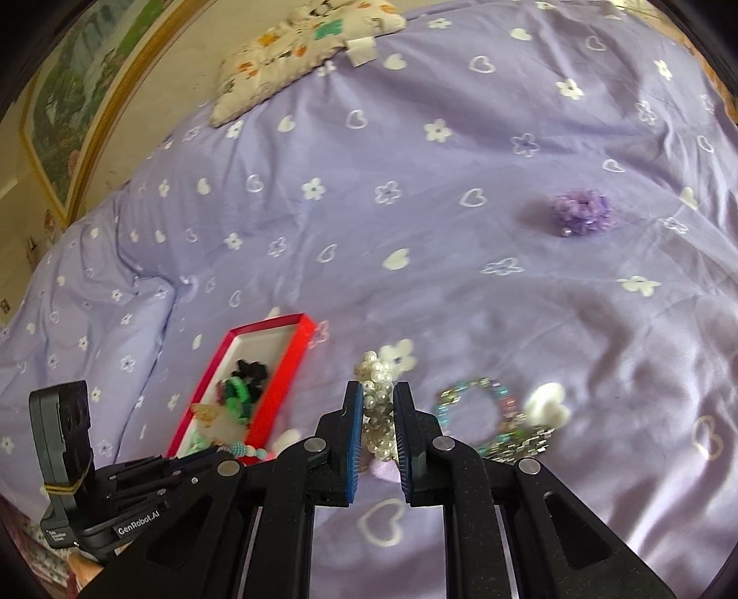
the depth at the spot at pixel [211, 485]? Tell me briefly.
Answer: The spot at pixel [211, 485] appears at a camera distance of 5.5 cm.
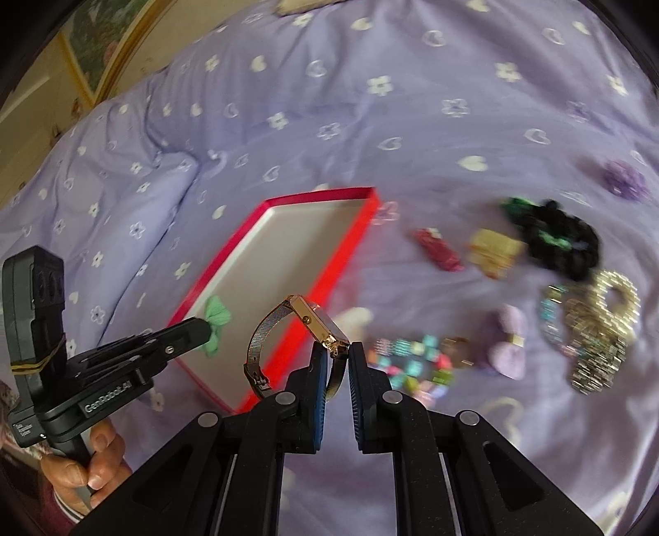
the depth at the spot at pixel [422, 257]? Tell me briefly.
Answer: The spot at pixel [422, 257] appears at a camera distance of 22.7 cm.
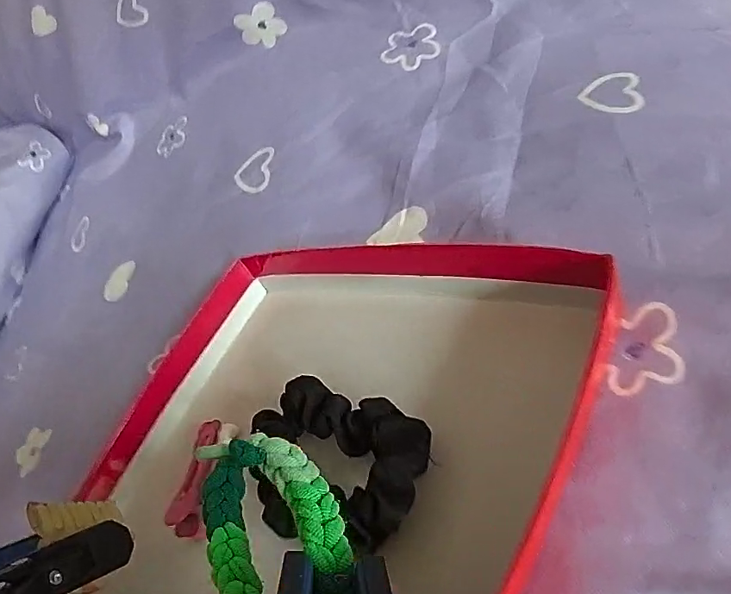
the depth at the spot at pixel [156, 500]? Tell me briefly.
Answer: The spot at pixel [156, 500] appears at a camera distance of 23.1 cm.
